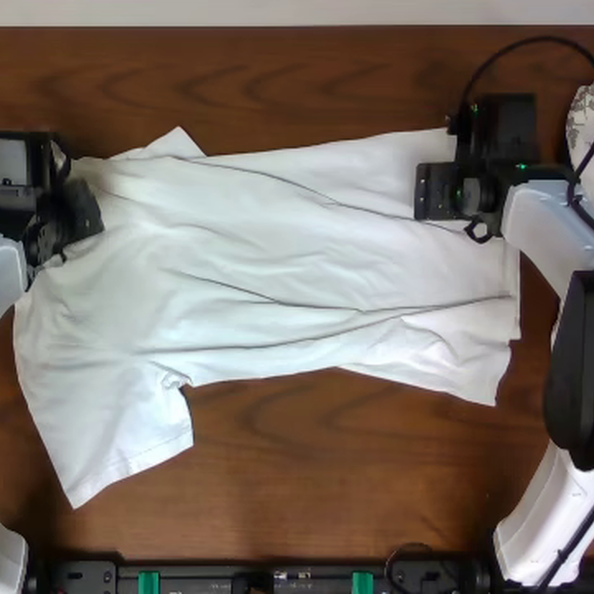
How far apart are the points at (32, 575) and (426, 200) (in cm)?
59.4
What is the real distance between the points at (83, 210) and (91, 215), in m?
0.01
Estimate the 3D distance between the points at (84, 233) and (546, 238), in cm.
45.9
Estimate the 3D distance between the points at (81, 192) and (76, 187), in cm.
0.7
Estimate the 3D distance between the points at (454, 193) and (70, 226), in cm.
42.8
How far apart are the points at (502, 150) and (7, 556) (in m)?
0.60
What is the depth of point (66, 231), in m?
0.79
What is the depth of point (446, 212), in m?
0.87
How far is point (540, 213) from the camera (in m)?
0.62
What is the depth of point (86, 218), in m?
0.81
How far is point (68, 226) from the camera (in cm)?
79.3
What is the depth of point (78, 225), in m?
0.82
